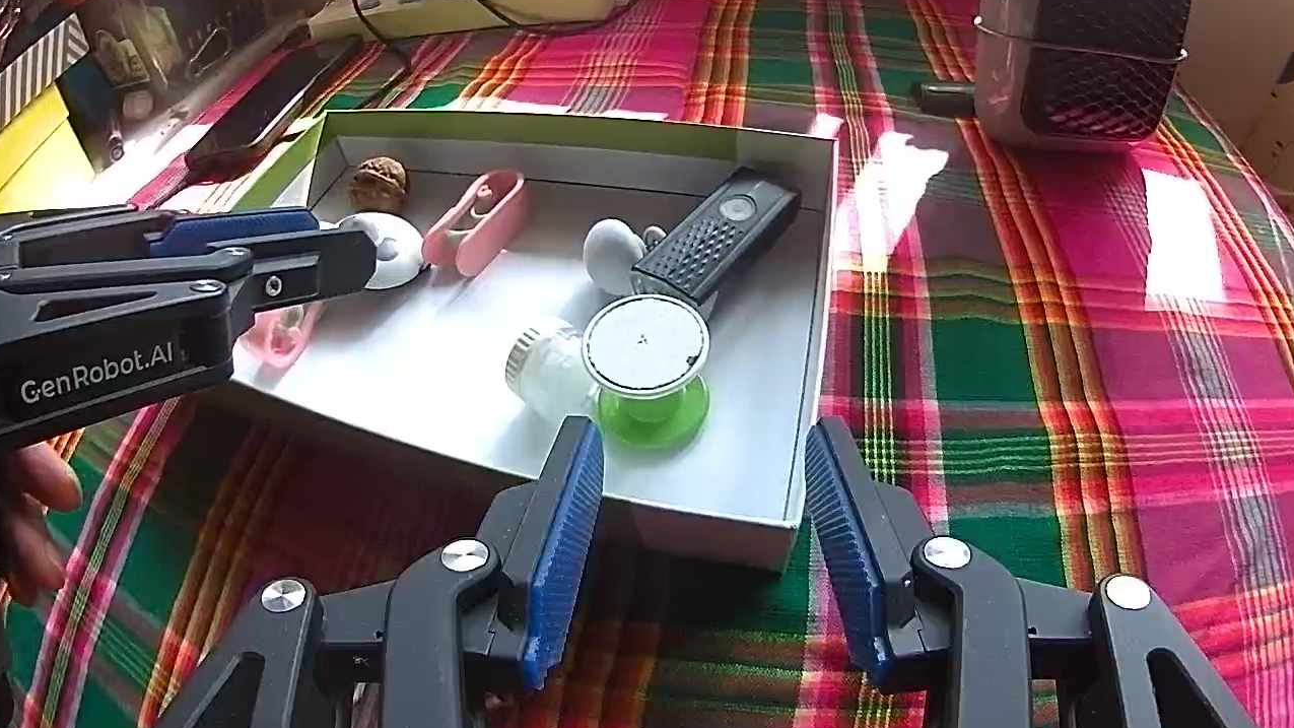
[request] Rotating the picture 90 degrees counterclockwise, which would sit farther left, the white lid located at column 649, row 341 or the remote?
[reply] the remote
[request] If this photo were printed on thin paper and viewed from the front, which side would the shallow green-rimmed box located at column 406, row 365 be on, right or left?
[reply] left
